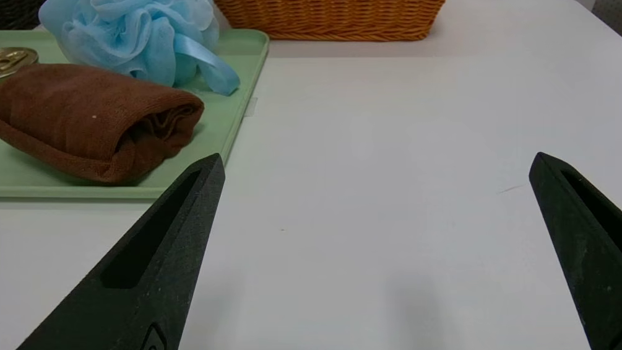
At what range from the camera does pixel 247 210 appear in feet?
0.860

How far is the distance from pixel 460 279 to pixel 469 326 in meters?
0.027

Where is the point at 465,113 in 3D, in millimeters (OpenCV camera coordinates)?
(131, -53, 332)

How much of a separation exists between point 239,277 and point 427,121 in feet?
0.649

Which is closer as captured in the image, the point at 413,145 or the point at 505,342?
the point at 505,342

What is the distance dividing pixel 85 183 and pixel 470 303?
0.854 feet

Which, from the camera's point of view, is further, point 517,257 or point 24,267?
point 24,267

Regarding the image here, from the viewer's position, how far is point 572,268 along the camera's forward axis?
0.090 metres

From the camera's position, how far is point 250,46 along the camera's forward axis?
0.446 metres

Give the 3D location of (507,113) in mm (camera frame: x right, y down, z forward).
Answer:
(166, -53, 329)

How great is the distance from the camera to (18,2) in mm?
499

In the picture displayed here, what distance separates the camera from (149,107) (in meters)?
0.265

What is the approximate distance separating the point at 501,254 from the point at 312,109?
7.73 inches

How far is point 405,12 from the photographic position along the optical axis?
0.415 m

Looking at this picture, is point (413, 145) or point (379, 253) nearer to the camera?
point (379, 253)

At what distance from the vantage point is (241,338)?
0.640 feet

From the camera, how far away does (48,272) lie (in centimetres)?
23.4
